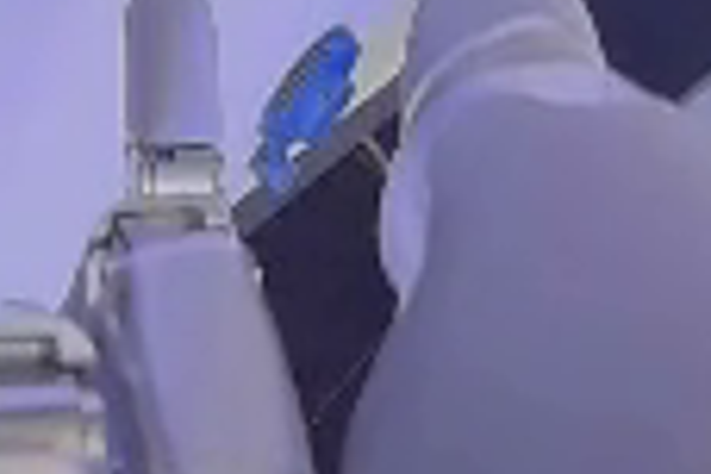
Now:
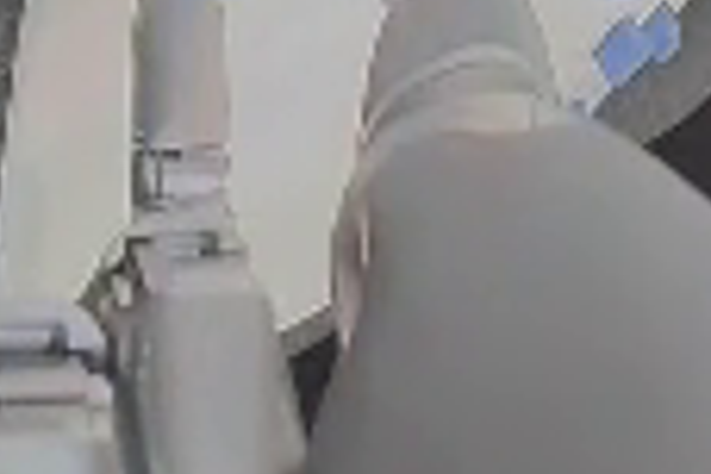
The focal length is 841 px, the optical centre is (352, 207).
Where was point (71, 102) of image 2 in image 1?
out of view
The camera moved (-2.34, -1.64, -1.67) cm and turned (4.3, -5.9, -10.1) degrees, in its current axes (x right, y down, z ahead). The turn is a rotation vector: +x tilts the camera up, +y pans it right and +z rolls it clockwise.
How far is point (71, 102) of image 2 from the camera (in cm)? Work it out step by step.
Match in image 1: out of view, so can't triangulate
Estimated depth ≈ 17.0 cm
